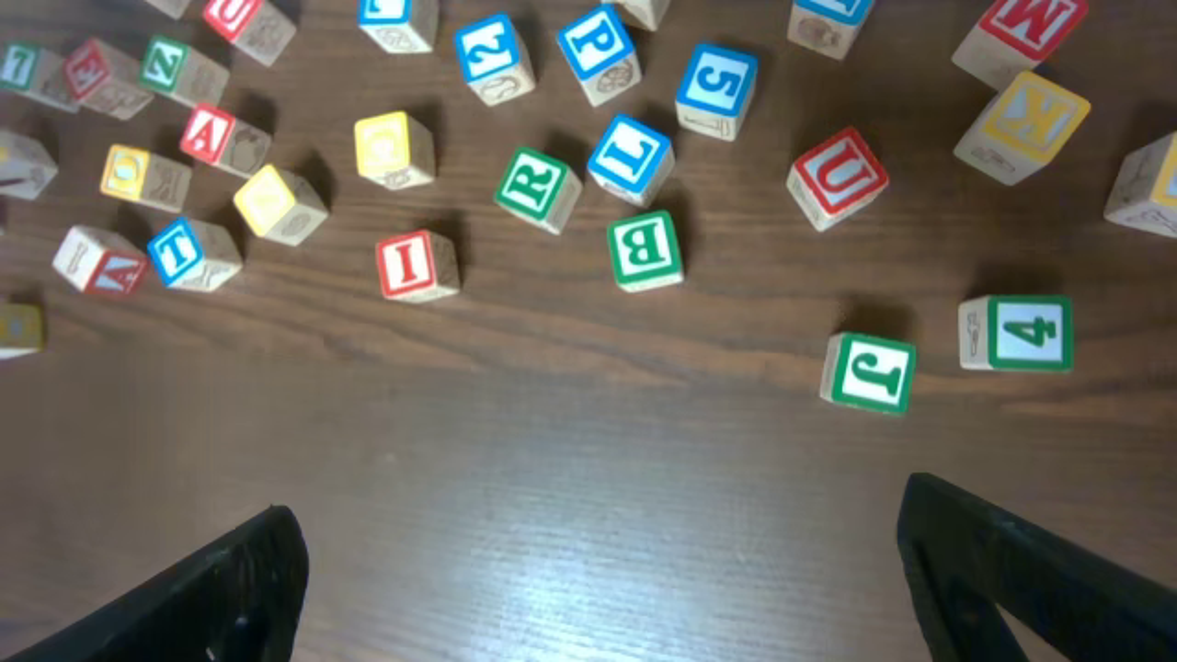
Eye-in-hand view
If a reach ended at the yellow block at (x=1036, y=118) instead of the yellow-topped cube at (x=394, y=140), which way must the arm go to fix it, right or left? Left.
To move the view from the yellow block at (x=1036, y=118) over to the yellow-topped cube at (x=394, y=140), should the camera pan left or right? Left.
